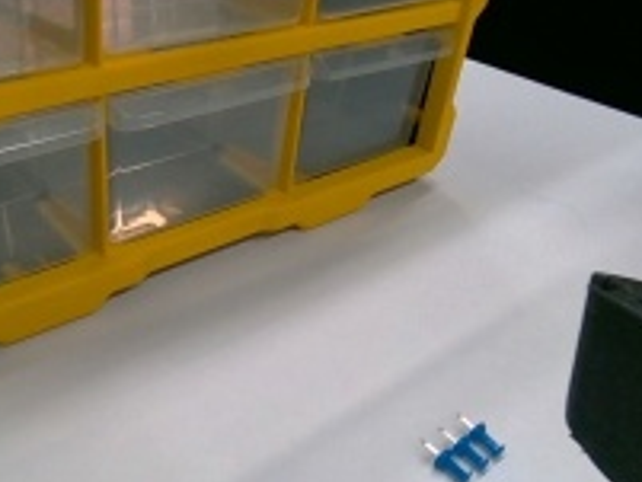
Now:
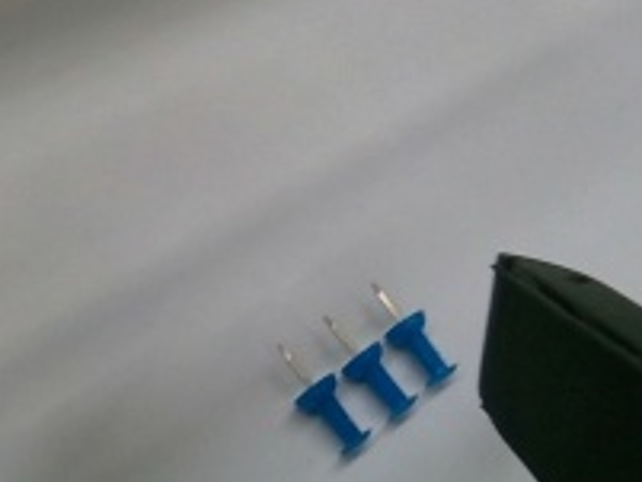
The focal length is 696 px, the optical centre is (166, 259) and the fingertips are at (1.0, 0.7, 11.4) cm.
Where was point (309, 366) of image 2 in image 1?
[435, 449]
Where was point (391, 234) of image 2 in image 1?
[460, 392]
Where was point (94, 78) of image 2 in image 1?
[287, 324]
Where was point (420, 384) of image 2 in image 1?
[487, 455]
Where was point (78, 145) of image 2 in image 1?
[291, 356]
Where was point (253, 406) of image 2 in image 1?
[412, 467]
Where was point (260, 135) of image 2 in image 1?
[381, 350]
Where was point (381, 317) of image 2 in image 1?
[463, 428]
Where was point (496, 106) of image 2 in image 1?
[498, 334]
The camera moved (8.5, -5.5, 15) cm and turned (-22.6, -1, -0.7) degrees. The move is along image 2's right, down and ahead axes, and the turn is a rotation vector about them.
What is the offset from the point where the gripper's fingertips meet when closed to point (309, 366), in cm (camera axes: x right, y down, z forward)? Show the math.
In image 1: (435, 449)
Lens distortion: small
Without the rotation = (435, 449) rotated by (22.6, 1, 0.7) degrees = (441, 173)
Shift in y = 173 - 366 = -193 px
Pixels from centre = 173 - 259 = -86 px
Depth = (focal length × move down - pixels from centre × move ahead) / shift = (696 × (-5.5) - (-86) × 15) / (-193) = (-3828 - (-1290)) / (-193) = -2538 / (-193) = 13.2 cm
Right of the camera = (x - centre x) × depth / focal length = (309 - 166) × 13.2 / 696 = 2.7 cm
Down from the camera = (y - centre y) × depth / focal length = (366 - 259) × 13.2 / 696 = 2.0 cm
Offset = (right, down, depth) - fingertips = (2.7, 2.0, 13.2) - (1.0, 0.7, 11.4) = (1.7, 1.3, 1.8) cm
Between the fingers? maybe
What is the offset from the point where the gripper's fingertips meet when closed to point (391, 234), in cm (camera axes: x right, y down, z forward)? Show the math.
In image 1: (460, 392)
Lens distortion: small
Without the rotation = (460, 392) rotated by (22.6, 1, 0.7) degrees = (475, 118)
Shift in y = 118 - 234 = -116 px
Pixels from centre = 118 - 259 = -141 px
Depth = (focal length × move down - pixels from centre × move ahead) / shift = (696 × (-5.5) - (-141) × 15) / (-116) = (-3828 - (-2115)) / (-116) = -1713 / (-116) = 14.8 cm
Right of the camera = (x - centre x) × depth / focal length = (391 - 166) × 14.8 / 696 = 4.8 cm
Down from the camera = (y - centre y) × depth / focal length = (234 - 259) × 14.8 / 696 = -0.5 cm
Offset = (right, down, depth) - fingertips = (4.8, -0.5, 14.8) - (1.0, 0.7, 11.4) = (3.8, -1.2, 3.4) cm
Between the fingers? no
